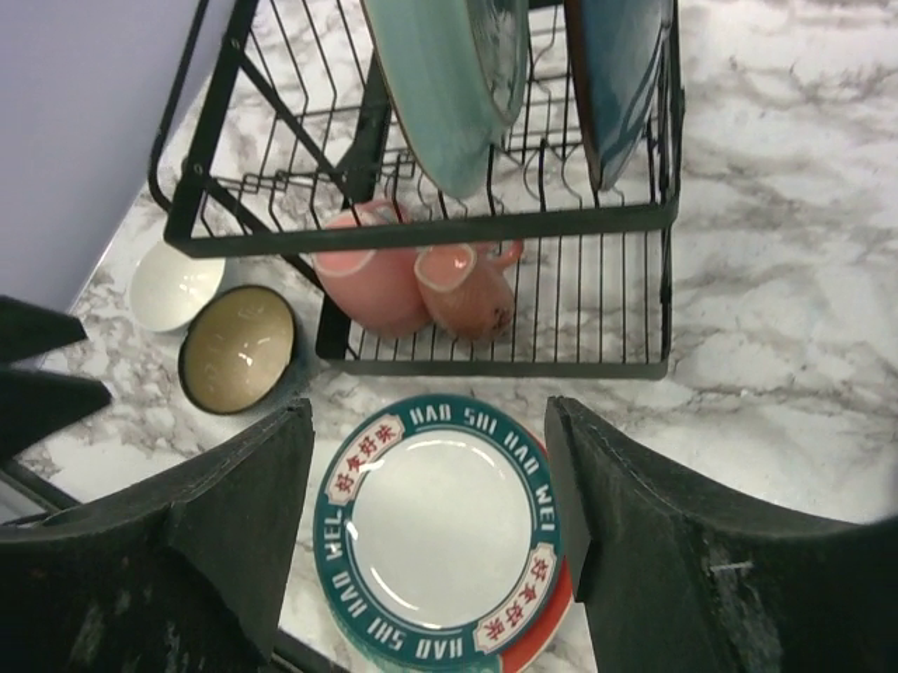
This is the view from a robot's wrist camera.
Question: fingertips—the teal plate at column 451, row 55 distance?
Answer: It measures 14.2 cm.

